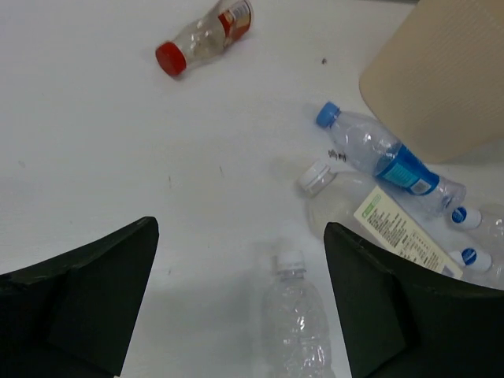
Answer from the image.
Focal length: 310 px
Gripper stays still; the beige bin located at column 433, row 84 moves. Left or right in the image to align? Return JSON.
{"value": "left"}
Relative to the beige bin located at column 433, row 84, how far left/right, up/down and forward/back is the blue-topped cap located at column 327, row 114, using the camera's directions? Measure in cm. Positive means right and down and forward. Return JSON.
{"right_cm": -13.2, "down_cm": 3.3, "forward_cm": 2.7}
